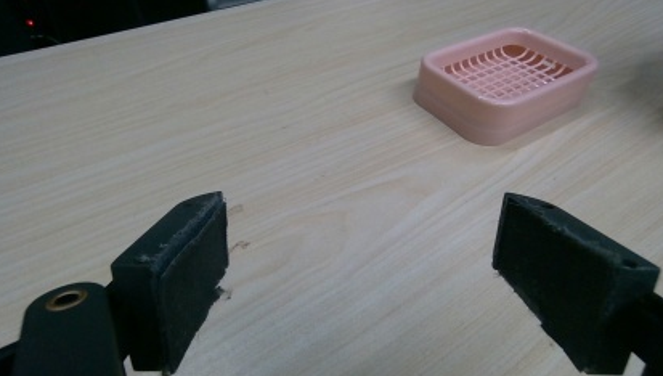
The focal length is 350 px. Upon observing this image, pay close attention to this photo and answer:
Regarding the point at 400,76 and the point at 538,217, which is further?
the point at 400,76

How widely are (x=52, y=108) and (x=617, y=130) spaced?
44.7 cm

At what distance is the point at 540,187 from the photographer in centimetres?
22.3

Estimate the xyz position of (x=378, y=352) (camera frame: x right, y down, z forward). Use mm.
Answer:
(21, 75, 158)

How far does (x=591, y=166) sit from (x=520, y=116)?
5.7 cm

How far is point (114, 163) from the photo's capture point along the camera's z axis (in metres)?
0.24

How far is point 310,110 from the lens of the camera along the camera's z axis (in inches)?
11.09

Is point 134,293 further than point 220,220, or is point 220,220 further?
point 220,220

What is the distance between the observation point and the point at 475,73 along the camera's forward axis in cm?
28.8

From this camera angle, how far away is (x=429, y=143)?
252mm

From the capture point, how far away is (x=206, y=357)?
0.515 feet

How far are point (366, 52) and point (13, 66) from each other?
1.116 ft

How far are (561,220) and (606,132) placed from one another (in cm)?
24.1

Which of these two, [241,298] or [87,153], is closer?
[241,298]

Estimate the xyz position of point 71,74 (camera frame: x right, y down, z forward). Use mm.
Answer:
(-243, -106, 323)

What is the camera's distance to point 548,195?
8.61 inches

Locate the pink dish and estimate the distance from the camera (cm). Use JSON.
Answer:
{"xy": [508, 82], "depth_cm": 27.7}

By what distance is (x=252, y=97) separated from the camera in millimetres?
294
